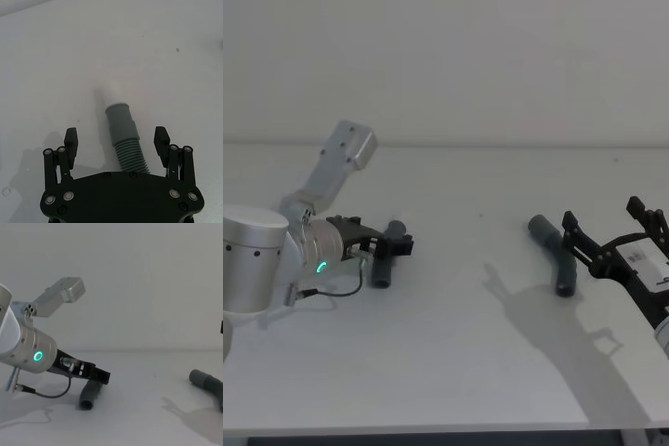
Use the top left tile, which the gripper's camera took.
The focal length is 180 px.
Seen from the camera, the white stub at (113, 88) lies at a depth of 241 mm.
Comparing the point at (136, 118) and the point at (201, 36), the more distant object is the point at (201, 36).
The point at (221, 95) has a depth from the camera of 235 mm.
